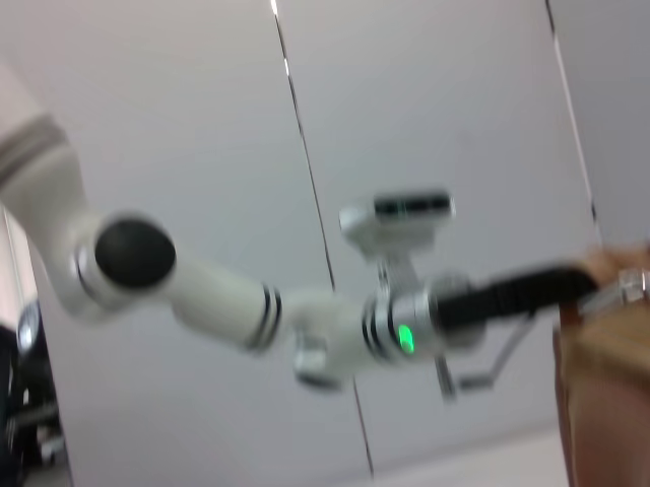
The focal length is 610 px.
please estimate depth for the spot at (572, 60)
Report lengths in m. 0.911 meters.
How far is the spot at (66, 285) from me, looking through this camera? Report lengths in m. 0.471 meters.
In this picture, how far from the camera is the spot at (105, 80)? Report lengths in m. 0.831 meters.
what depth is the spot at (501, 380) at
Report lengths in m. 0.907 meters.
The spot at (106, 430) — depth? Report lengths in m. 0.823 meters.
So how far away from us is the spot at (230, 117) in this picture? Report lengths in m. 0.854 meters.
I'd like the distance from the camera to the spot at (518, 438). Report lengths in m. 0.908 meters.
